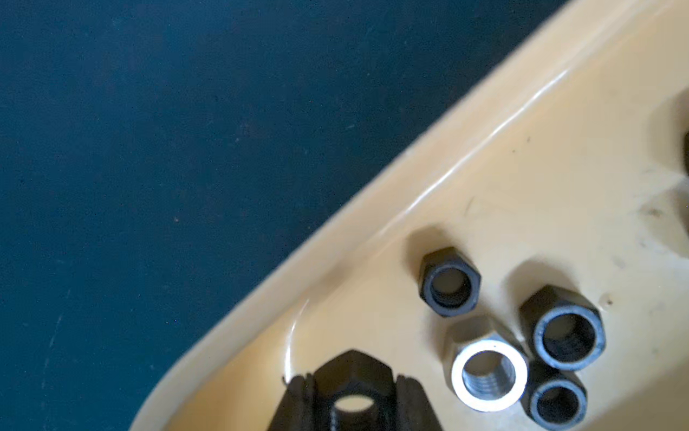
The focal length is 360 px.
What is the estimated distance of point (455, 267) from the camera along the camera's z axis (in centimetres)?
11.2

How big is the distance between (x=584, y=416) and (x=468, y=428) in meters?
0.037

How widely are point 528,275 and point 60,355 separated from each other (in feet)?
0.590

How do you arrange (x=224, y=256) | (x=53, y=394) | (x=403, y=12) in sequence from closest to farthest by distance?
(x=403, y=12), (x=224, y=256), (x=53, y=394)

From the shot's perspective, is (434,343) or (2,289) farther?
(2,289)

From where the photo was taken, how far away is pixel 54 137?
13.3 centimetres

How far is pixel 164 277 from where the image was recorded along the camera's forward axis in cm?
13.9

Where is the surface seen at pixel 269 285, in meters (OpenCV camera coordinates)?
(-0.013, 0.011, 0.064)

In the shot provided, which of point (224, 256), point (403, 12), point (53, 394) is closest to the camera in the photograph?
point (403, 12)

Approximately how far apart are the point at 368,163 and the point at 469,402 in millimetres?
78

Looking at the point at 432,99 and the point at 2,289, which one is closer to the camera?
the point at 432,99

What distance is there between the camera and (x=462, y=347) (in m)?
0.115

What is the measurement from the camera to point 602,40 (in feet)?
0.329

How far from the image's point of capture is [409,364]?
0.428ft

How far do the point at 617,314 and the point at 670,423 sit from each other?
0.133ft

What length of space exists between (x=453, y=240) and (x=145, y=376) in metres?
0.128

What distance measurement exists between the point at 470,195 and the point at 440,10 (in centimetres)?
5.4

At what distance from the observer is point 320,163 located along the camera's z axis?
0.400 ft

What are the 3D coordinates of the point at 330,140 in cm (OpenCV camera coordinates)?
(-0.4, -2.4, 12.0)

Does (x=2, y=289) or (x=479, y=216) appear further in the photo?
(x=2, y=289)

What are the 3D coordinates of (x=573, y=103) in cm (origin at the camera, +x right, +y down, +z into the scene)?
(6.9, -3.2, 10.5)

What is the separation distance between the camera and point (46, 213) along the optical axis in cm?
14.0

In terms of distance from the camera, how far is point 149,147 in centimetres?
12.9
